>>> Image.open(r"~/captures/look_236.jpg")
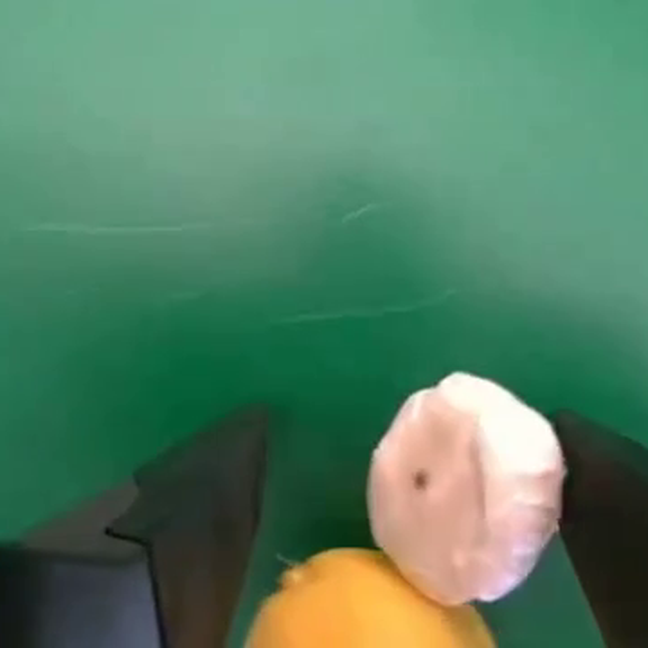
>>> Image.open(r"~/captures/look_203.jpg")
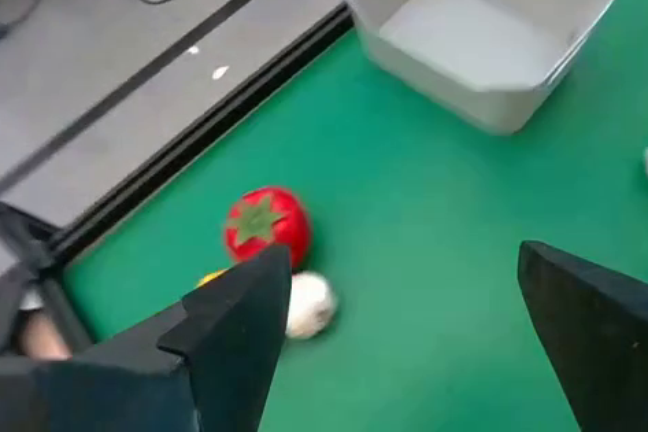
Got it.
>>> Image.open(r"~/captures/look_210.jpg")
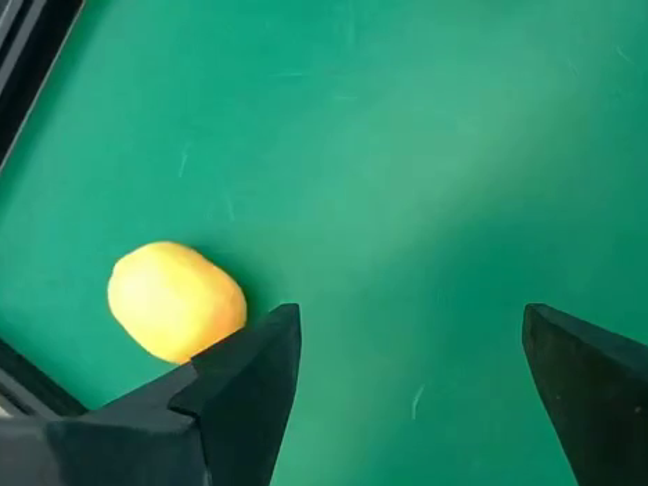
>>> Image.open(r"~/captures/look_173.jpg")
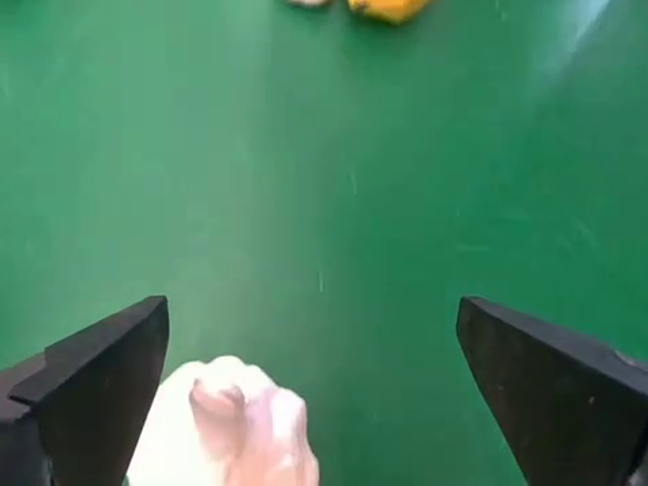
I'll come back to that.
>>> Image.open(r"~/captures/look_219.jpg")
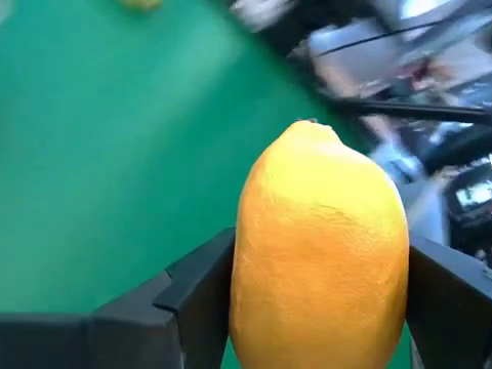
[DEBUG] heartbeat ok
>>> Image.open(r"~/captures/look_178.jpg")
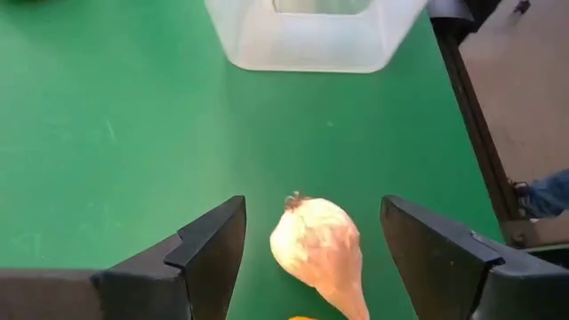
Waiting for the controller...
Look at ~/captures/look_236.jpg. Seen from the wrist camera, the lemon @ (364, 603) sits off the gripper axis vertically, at 0.8 inches down.
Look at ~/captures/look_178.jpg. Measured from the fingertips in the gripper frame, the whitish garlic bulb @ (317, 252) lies 0.1 inches to the right, 0.8 inches down and 0.2 inches forward.
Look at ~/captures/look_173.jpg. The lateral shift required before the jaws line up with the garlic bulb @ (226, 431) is 0.9 inches to the left.
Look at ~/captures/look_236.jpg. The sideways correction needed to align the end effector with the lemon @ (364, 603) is 0.4 inches to the left.
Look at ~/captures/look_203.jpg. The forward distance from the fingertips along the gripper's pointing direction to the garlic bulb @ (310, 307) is 7.0 inches.
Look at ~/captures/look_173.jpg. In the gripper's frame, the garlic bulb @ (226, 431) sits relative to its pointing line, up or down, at 0.9 inches down.
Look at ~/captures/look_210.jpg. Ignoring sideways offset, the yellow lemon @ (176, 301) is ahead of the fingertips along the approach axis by 3.6 inches.
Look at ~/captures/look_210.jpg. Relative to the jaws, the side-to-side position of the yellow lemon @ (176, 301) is 4.0 inches to the left.
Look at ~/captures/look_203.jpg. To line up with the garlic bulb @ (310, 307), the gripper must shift left.
